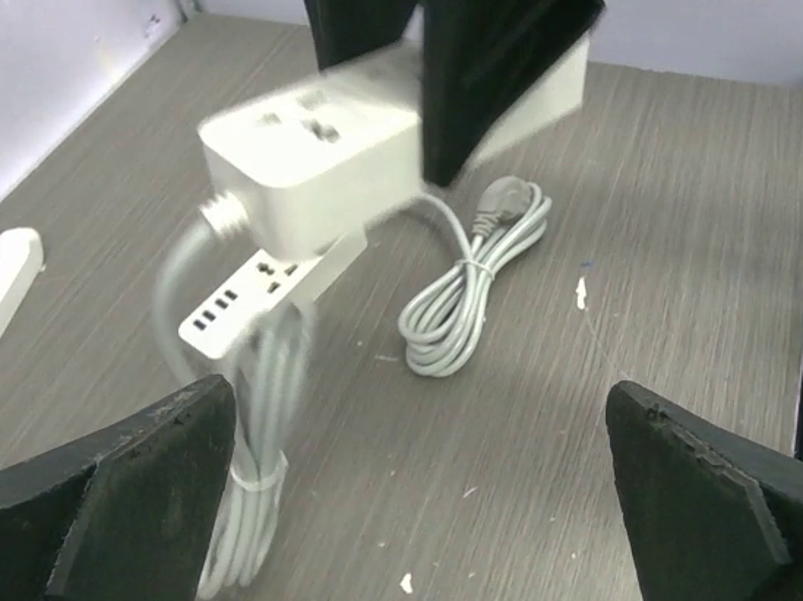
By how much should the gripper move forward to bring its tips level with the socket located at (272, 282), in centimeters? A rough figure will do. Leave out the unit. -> 23
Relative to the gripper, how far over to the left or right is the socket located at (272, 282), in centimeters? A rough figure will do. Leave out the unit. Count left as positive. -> 11
